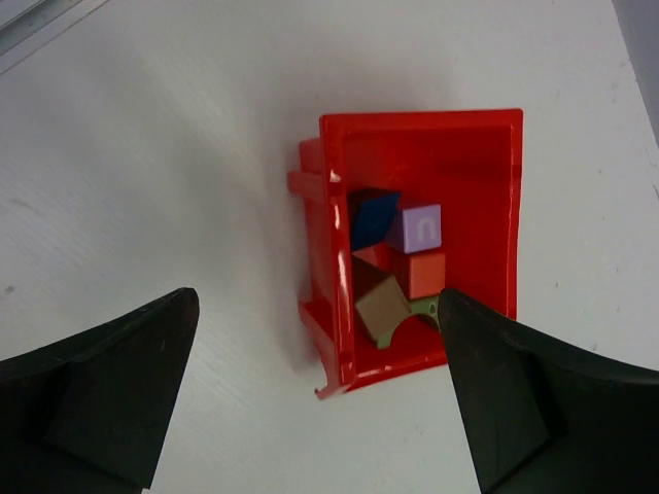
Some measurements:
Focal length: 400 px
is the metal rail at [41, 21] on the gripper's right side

nope

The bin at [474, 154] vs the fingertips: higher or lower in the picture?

Higher.

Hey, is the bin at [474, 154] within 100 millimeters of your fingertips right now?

nope

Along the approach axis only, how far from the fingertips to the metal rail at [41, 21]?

Roughly 14.1 centimeters.

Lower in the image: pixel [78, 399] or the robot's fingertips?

Pixel [78, 399].

